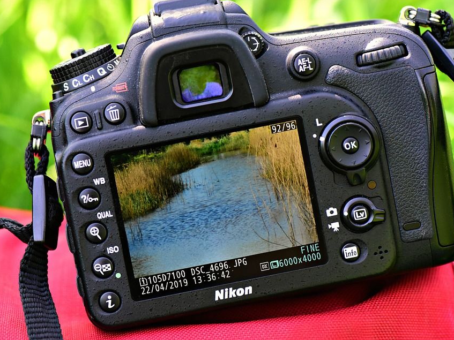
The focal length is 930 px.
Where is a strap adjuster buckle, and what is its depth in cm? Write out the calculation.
Pixel: (44, 212)
Endpoints: (42, 174), (46, 248)
Size in pixels = √((46 - 42)² + (248 - 174)²) = 74 px
Physical size ≈ 2.6 cm
Depth = focal length × physical size / size in pixels = 930 × 2.6 / 74 = 32.7 cm
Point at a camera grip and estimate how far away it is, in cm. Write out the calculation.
Pixel: (399, 137)
Endpoints: (378, 72), (430, 238)
Size in pixels = √((430 - 378)² + (238 - 72)²) = 174 px
Physical size ≈ 6.1 cm
Depth = focal length × physical size / size in pixels = 930 × 6.1 / 174 = 32.6 cm
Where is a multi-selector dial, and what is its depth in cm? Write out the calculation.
Pixel: (350, 146)
Endpoints: (342, 116), (359, 183)
Size in pixels = √((359 - 342)² + (183 - 116)²) = 69 px
Physical size ≈ 2.4 cm
Depth = focal length × physical size / size in pixels = 930 × 2.4 / 69 = 32.3 cm
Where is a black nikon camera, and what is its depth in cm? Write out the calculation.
Pixel: (250, 159)
Endpoints: (61, 176), (448, 142)
Size in pixels = √((448 - 61)² + (176 - 142)²) = 388 px
Physical size ≈ 13.4 cm
Depth = focal length × physical size / size in pixels = 930 × 13.4 / 388 = 32.1 cm
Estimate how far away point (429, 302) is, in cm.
33.2
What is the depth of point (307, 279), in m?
0.324
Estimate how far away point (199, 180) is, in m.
0.320
